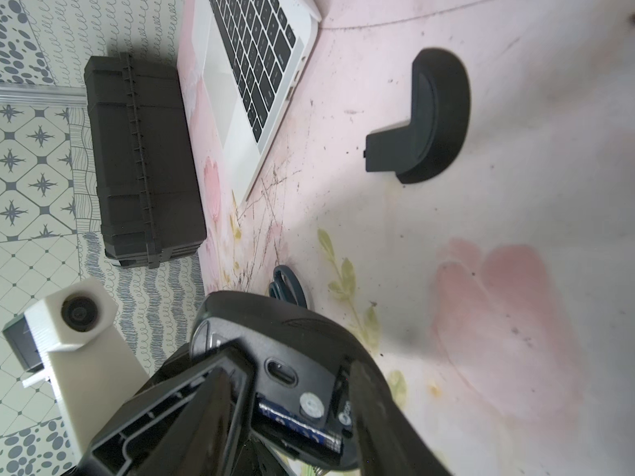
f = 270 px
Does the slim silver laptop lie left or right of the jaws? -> Left
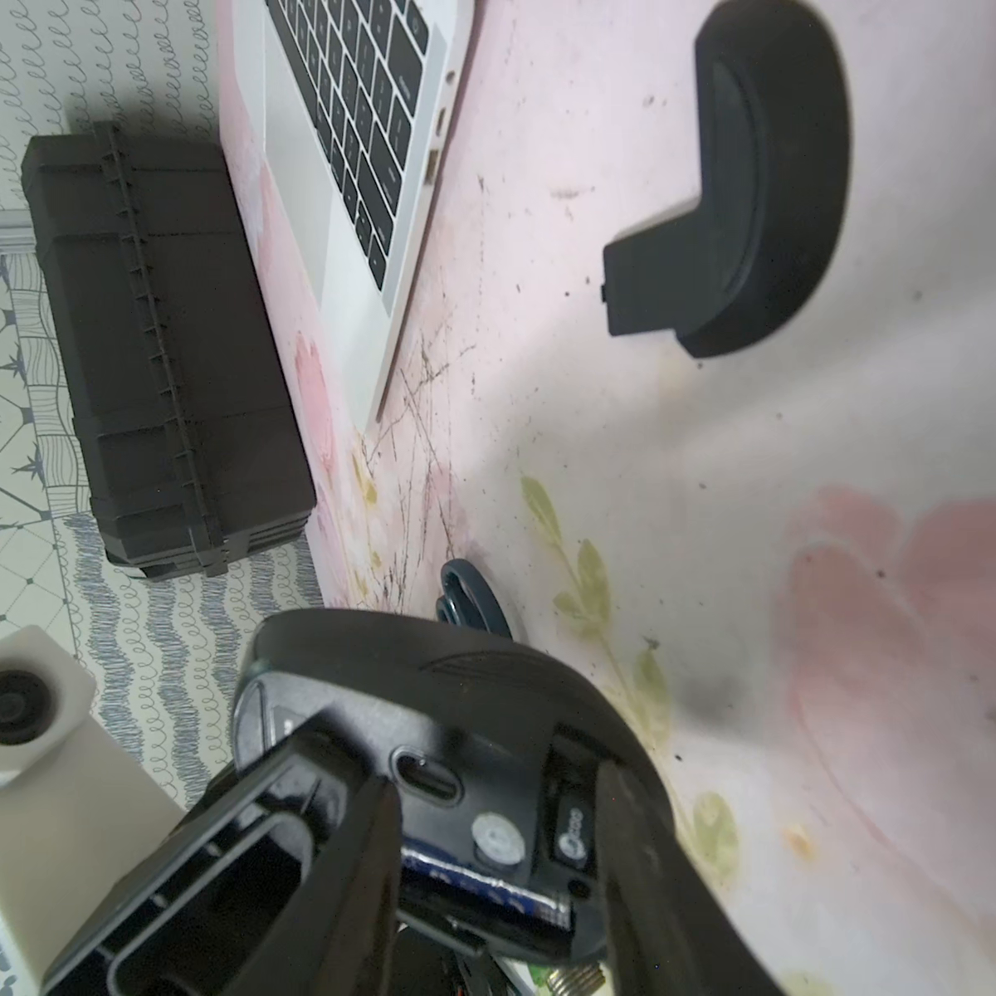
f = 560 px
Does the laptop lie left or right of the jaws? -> Left
